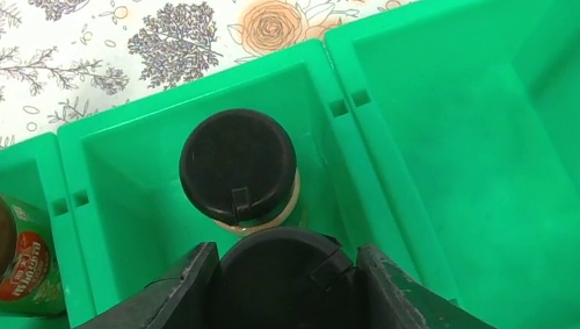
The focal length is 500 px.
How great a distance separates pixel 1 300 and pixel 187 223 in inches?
3.99

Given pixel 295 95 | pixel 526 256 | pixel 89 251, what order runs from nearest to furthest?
pixel 89 251 → pixel 295 95 → pixel 526 256

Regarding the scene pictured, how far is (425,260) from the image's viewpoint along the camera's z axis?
0.603ft

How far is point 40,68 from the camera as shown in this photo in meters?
0.317

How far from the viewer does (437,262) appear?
0.183 metres

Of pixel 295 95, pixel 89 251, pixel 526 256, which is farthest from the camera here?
pixel 526 256

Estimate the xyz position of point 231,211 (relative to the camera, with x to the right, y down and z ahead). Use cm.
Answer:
(-2.0, 1.6, 16.9)

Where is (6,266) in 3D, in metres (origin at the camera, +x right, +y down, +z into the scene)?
(-0.109, 0.039, 0.189)

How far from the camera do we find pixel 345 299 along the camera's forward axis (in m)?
0.121

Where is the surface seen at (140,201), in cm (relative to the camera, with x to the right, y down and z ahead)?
(-7.9, 2.0, 26.4)

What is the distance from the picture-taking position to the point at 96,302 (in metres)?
0.189

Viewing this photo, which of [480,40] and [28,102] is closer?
[480,40]

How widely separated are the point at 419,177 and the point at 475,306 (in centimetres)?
7.2

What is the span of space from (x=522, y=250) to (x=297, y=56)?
0.153 m

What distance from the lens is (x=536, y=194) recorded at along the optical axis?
0.265m

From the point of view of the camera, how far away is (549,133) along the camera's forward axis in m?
0.272

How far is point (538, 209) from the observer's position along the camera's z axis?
263mm

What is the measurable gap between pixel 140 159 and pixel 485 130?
0.184 m

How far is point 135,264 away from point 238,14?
173mm

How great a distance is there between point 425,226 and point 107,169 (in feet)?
0.464

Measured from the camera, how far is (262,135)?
175 millimetres

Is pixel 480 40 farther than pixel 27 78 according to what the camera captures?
No

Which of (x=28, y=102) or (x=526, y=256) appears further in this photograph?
(x=28, y=102)
